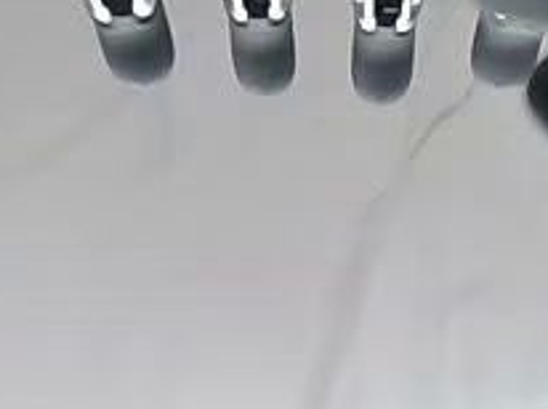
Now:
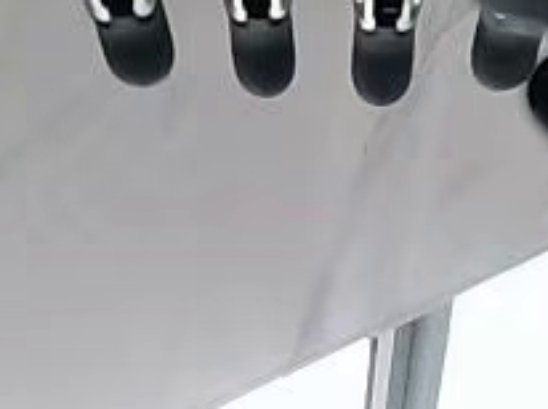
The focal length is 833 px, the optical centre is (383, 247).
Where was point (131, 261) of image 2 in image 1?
[111, 311]
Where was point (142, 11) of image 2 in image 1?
on the gripper
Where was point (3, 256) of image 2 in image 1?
out of view
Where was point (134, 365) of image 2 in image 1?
out of view
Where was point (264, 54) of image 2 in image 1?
on the gripper
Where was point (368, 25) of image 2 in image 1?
on the gripper
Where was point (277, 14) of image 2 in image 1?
on the gripper
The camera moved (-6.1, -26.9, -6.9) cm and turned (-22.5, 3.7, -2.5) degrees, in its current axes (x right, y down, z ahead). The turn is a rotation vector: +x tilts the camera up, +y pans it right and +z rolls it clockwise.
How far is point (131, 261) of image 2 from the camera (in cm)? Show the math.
In image 1: (111, 311)
Lens distortion: small
With the camera's turn undone = (111, 311) rotated by (22.5, -3.7, 2.5) degrees = (38, -43)
Parallax in y = -43 - 261 = -304 px
Pixels from centre = -43 - 247 = -290 px
Depth = (focal length * move down - pixels from centre * move ahead) / parallax = (833 * (-26.9) - (-290) * (-6.9)) / (-304) = (-22407.7 - 2001) / (-304) = -24408.7 / (-304) = 80.3 cm
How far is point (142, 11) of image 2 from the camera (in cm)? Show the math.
In image 1: it moves with the camera, so can't triangulate
Depth: about 16.3 cm
